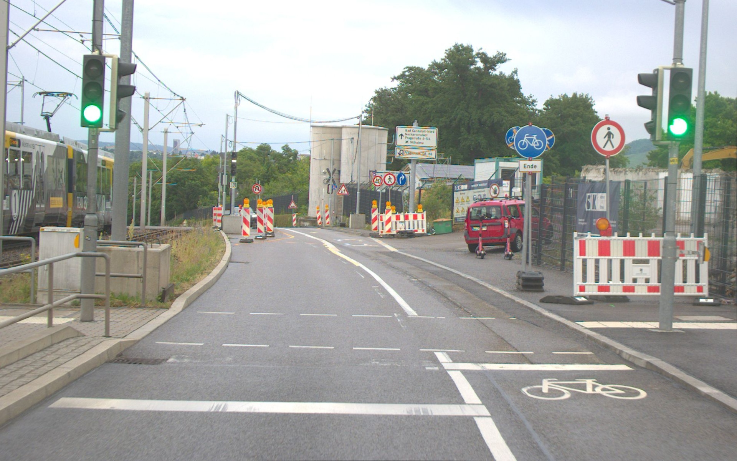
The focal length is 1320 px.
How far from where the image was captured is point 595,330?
1607 centimetres

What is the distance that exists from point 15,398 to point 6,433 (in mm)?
789

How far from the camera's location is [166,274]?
18852 millimetres

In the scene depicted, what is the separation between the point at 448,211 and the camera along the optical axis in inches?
2628

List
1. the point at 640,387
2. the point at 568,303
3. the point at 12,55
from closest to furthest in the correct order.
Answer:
the point at 640,387 → the point at 568,303 → the point at 12,55

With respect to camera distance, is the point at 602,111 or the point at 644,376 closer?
the point at 644,376

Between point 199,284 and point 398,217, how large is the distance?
36387 millimetres

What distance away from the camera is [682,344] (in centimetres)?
1427

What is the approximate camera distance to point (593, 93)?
21.1 metres

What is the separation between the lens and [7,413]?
346 inches

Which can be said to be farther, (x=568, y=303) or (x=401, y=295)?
(x=401, y=295)

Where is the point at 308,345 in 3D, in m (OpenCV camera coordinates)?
(-0.62, 1.28, 14.24)

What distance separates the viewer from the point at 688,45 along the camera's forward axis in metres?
15.5

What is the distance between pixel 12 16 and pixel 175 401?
2593 centimetres

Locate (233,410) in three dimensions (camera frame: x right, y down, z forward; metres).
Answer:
(-0.97, 1.34, 9.66)

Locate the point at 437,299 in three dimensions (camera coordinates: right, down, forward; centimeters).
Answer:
(115, 119, 2136)

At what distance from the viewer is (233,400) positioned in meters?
10.2

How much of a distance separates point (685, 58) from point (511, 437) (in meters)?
8.03

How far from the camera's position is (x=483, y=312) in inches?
752

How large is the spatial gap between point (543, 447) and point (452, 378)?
3255 mm

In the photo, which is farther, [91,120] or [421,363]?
[91,120]

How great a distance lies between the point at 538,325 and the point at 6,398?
911cm

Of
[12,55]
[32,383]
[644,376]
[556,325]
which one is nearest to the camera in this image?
[32,383]
